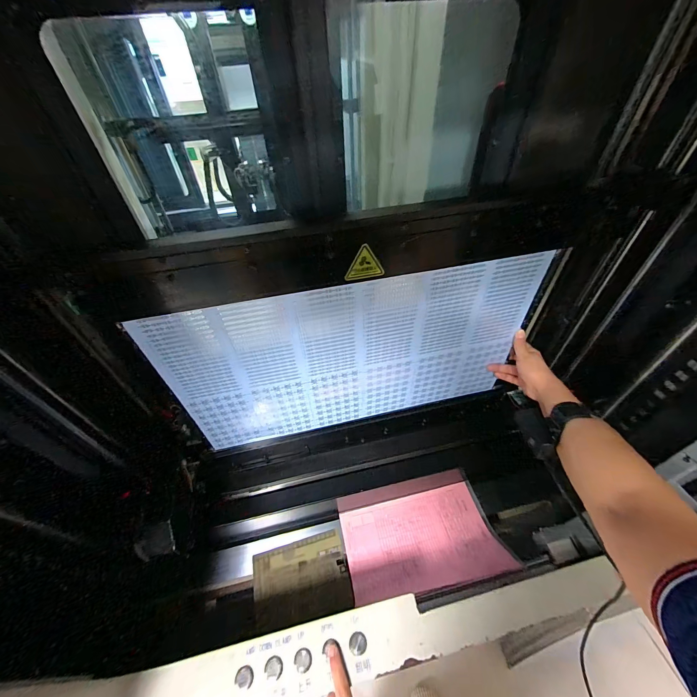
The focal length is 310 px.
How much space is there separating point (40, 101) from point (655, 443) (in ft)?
3.651

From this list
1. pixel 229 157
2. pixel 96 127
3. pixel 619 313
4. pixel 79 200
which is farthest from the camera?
pixel 229 157

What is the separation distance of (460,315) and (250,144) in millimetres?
1236

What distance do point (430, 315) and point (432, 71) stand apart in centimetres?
53.4

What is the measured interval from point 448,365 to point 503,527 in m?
0.374

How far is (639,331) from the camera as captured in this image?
537 mm

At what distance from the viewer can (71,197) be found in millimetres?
466

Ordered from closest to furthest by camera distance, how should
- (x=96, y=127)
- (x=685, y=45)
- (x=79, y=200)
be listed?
1. (x=685, y=45)
2. (x=79, y=200)
3. (x=96, y=127)

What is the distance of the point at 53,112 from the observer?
434mm

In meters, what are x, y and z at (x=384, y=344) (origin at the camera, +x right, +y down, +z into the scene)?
(0.061, -0.007, 0.519)

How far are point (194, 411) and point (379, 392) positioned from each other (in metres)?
0.337

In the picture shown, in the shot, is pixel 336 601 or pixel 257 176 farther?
pixel 257 176

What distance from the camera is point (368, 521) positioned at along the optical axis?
0.666 metres

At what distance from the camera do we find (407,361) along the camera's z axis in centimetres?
56.2

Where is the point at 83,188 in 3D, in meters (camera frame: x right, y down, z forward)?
(-0.420, -0.254, 0.485)

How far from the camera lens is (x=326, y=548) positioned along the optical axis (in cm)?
63.0

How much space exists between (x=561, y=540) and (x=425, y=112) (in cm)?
91.5

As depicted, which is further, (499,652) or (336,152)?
(499,652)

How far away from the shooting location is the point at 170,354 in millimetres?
430

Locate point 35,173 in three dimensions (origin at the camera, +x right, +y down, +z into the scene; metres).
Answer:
(-0.426, -0.238, 0.417)

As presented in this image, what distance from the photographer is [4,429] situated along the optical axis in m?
0.346

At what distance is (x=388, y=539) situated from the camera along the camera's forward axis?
64.2 centimetres
